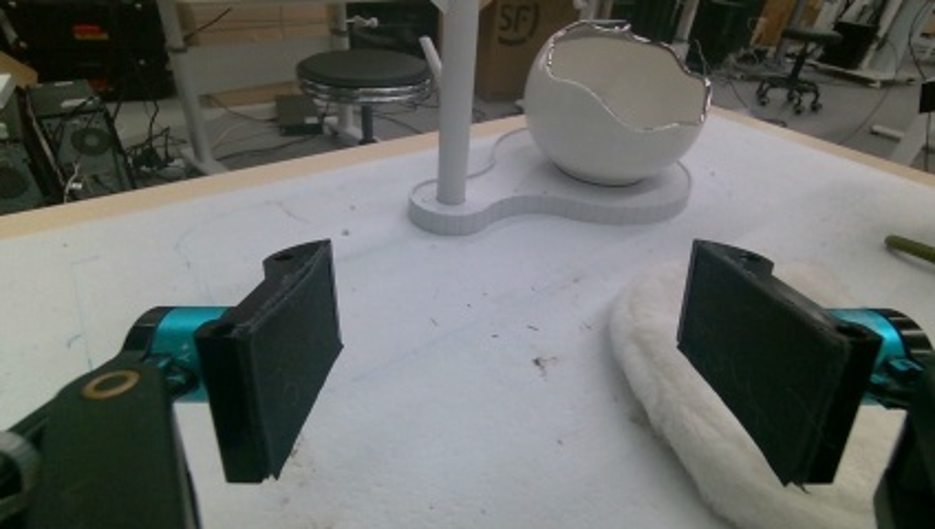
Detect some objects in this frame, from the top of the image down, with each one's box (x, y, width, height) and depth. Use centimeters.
cardboard box: [474, 0, 106, 101], 240.8 cm
white stand: [408, 0, 282, 236], 32.7 cm
white ceramic bowl: [525, 22, 185, 163], 40.2 cm
black office chair: [756, 26, 86, 89], 296.0 cm
black round stool: [295, 48, 137, 95], 104.5 cm
black computer tower: [26, 79, 109, 119], 129.3 cm
black computer tower: [0, 90, 62, 124], 112.2 cm
white fluffy cushion: [611, 264, 293, 265], 17.4 cm

